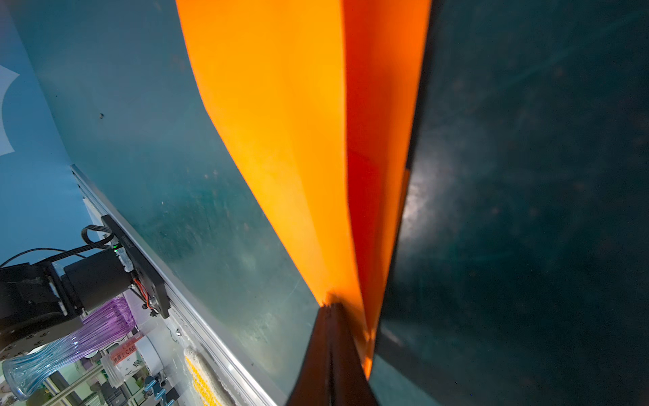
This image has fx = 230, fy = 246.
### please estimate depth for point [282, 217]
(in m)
0.094 metres.

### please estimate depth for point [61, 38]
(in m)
0.200 metres.

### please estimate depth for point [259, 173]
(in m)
0.094 metres.

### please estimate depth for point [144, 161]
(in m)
0.172 metres.

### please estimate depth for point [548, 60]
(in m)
0.038 metres.

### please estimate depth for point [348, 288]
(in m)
0.080 metres.

